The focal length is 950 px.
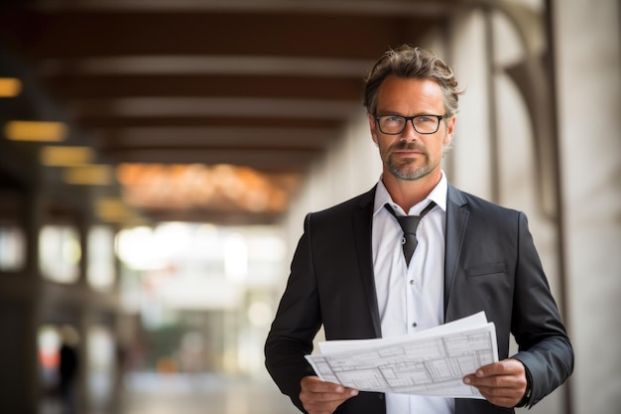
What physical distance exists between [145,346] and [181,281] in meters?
3.45

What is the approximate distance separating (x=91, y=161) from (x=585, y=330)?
651 inches

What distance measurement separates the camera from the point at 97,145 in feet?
70.9

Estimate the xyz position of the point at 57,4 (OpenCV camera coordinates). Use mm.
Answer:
(-2994, -2391, 11219)

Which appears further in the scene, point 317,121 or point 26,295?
point 317,121

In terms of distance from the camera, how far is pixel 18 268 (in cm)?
1703

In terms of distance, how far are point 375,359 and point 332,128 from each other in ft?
60.2

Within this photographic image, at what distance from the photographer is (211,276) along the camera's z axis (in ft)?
146

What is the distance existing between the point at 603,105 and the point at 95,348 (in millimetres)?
18864

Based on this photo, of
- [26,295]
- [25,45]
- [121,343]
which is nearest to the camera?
[25,45]

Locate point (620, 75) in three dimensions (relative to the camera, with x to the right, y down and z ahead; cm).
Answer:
(224, -95, 688)

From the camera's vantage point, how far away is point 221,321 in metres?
46.1

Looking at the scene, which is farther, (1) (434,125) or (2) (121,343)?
(2) (121,343)

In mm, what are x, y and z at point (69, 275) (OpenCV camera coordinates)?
(-5352, 1523, 21125)

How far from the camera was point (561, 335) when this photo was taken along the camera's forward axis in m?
2.46

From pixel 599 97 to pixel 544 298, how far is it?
484 cm

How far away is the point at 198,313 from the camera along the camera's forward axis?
45688mm

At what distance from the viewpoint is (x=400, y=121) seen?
2.45 metres

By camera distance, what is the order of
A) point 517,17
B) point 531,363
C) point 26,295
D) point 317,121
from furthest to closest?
point 317,121, point 26,295, point 517,17, point 531,363

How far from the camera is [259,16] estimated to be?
1352 cm

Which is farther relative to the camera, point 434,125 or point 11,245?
point 11,245

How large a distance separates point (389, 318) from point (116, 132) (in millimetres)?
19443

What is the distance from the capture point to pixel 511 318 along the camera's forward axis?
2.48m
